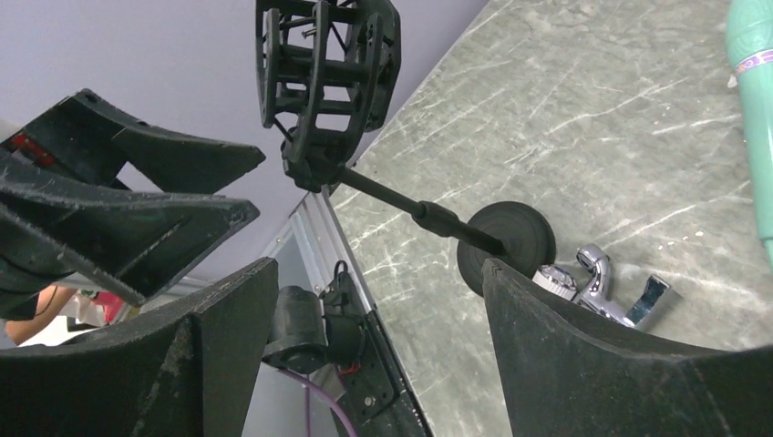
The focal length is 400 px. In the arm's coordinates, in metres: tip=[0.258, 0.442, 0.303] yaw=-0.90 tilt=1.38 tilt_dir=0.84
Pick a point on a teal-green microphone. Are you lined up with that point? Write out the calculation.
Teal-green microphone: pixel (749, 18)
Where the gripper would land, going straight down: (607, 343)
Offset right in the picture: about 0.165 m
Offset up in the picture: about 0.223 m
Picture right, in the arm's axes = (cos(yaw), sin(yaw)) = (cos(-0.90), sin(-0.90)) = (0.622, -0.783)
Picture up, in the arm's axes = (-sin(yaw), cos(yaw)) = (0.783, 0.622)
Move = offset right * picture right + offset up * picture up = 0.165 * (0.622, -0.783) + 0.223 * (0.783, 0.622) = (0.277, 0.010) m
Goal = tip + move = (0.258, 0.442) + (0.277, 0.010) = (0.535, 0.452) m
Length of the move = sqrt(0.277^2 + 0.010^2) = 0.277 m
Lined up (within 0.02 m)? 0.277 >= 0.02, so no
